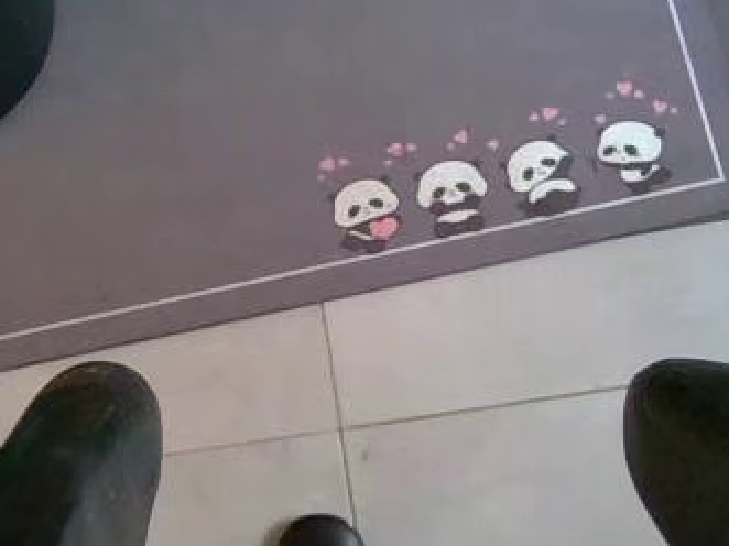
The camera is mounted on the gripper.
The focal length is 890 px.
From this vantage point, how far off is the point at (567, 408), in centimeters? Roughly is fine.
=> Close to 64 cm.
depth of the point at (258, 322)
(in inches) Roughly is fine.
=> About 26 in from the camera.
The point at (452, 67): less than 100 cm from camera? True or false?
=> true
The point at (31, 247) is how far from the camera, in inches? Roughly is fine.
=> Looks like 27 in.
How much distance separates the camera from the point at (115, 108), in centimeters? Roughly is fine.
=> Its depth is about 69 cm.
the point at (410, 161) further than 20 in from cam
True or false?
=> true
